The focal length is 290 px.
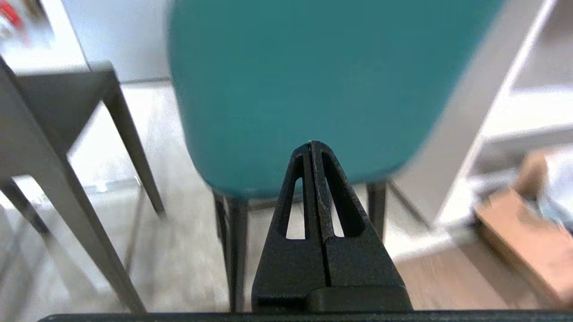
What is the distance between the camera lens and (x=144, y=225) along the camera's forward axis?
1.047 m

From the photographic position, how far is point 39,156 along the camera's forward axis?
17.17 inches

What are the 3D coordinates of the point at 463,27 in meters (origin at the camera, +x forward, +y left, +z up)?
(0.283, -0.176, 0.133)

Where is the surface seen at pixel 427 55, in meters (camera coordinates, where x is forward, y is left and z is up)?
(0.295, -0.145, 0.110)

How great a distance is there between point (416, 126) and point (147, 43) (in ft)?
6.615

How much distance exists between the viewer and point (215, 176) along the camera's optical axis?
1.278 ft

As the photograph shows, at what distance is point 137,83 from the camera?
2014 mm

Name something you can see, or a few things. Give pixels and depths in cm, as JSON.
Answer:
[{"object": "cardboard box", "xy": [523, 242], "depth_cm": 80.2}]

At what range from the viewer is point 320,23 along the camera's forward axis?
242mm

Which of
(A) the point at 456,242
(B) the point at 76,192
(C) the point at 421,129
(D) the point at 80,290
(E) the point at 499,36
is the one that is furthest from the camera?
(A) the point at 456,242

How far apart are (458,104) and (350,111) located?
0.586 meters

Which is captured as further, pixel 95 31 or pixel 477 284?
pixel 95 31

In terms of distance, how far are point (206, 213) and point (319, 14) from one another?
38.57 inches

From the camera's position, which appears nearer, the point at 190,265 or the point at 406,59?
the point at 406,59

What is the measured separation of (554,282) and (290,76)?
893 millimetres

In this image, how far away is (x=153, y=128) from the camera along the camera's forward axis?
5.212ft

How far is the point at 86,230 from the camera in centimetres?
54.3

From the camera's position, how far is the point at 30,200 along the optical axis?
3.759 ft
